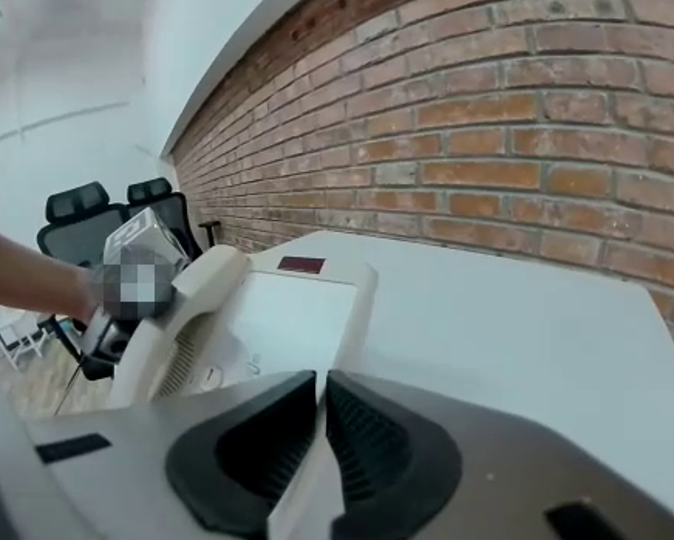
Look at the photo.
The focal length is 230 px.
The image puts the surface at x=299, y=186 at a depth of 764 mm.
Taking depth into account, the surface at x=466, y=201 and the surface at x=169, y=177 are 2850 mm apart.
From where the picture was taken, the surface at x=169, y=177 is about 2130 mm away.
The camera sees the surface at x=466, y=201 at a depth of 423 mm.
The surface at x=445, y=307 and the surface at x=299, y=186 sit about 632 mm from each other.
